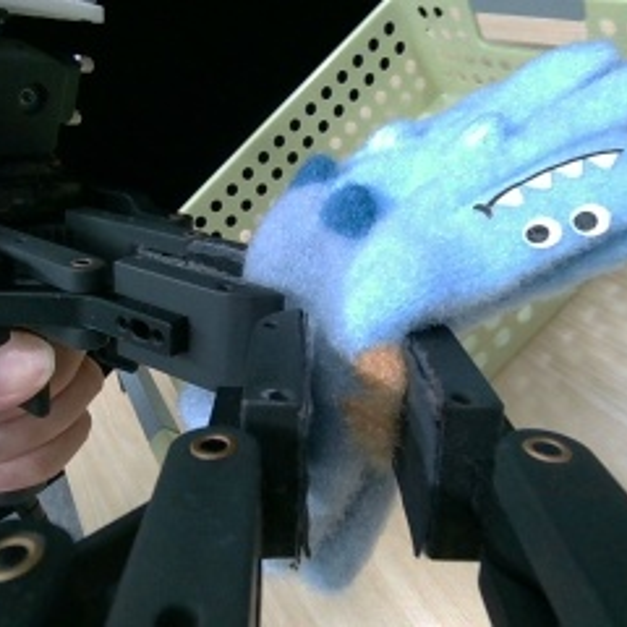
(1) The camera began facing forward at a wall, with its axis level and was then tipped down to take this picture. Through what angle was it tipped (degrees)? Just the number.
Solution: 41
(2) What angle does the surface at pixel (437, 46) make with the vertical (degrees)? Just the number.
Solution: 7
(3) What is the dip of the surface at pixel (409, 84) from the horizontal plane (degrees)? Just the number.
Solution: 87
